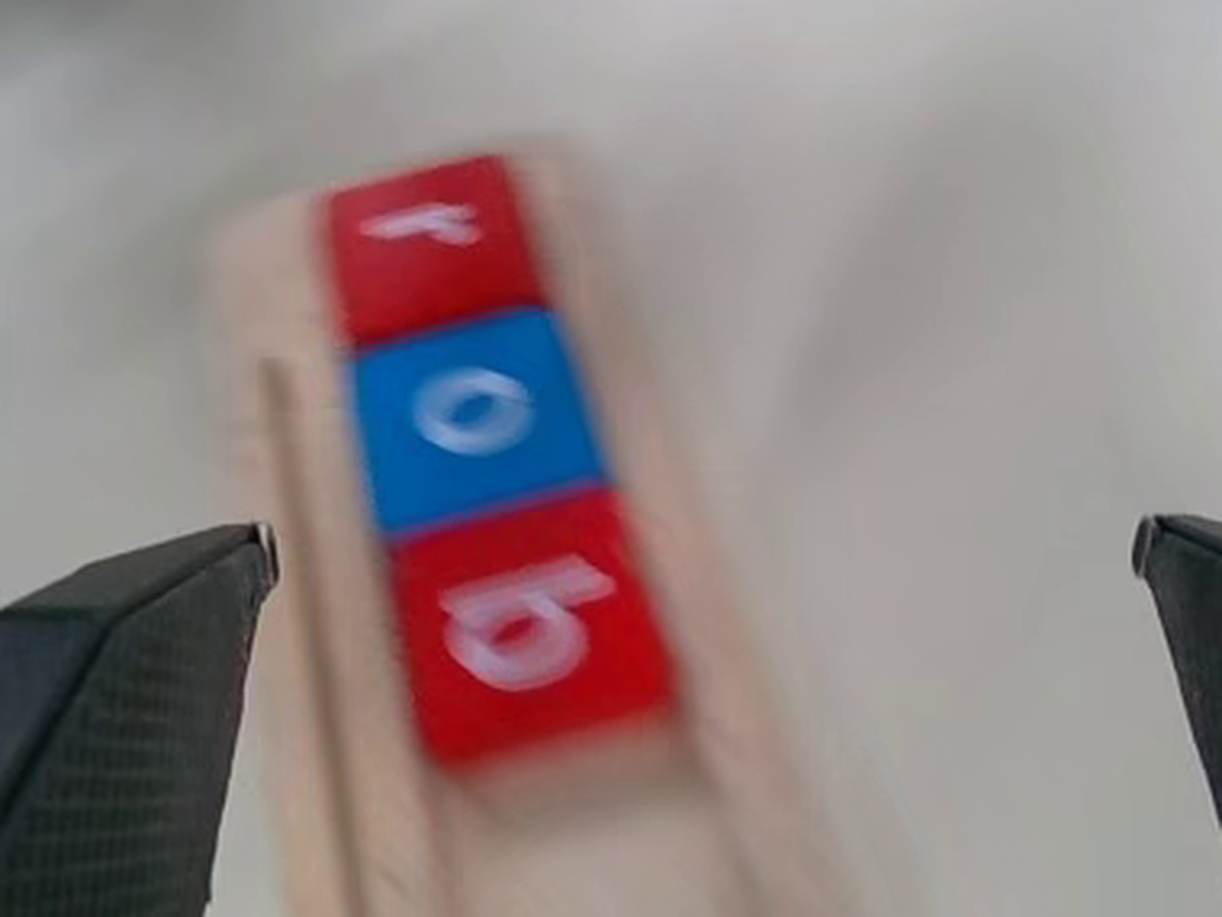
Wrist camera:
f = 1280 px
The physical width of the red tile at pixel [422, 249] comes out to 33mm.
